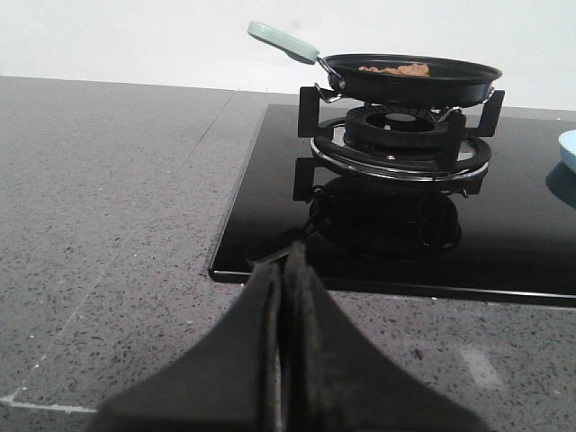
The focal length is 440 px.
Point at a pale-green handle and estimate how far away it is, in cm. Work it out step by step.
Pixel: (282, 40)
Opposite edges: (248, 26), (317, 59)
Apparent span = √((317 - 248)² + (59 - 26)²) = 76 px
Real span ≈ 6.3 cm
Depth = focal length · real span / apparent span = 440 · 6.3 / 76 = 36.5 cm
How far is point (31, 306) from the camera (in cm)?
22.4
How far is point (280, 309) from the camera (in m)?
0.104
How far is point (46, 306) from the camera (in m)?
0.224
